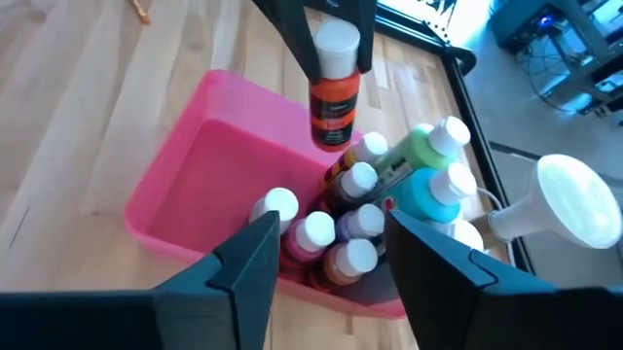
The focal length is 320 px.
Gripper pointing at the red bottle near (333,92) with under 0.69 inches of offset from its axis?
No.
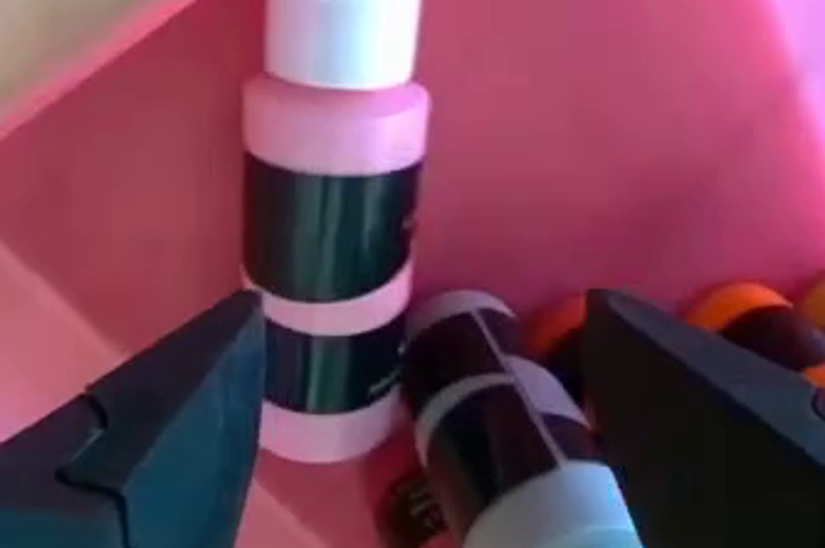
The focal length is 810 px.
Gripper pointing at the pink bottle near (332,201) with under 1.7 inches of offset from its axis?
Yes.
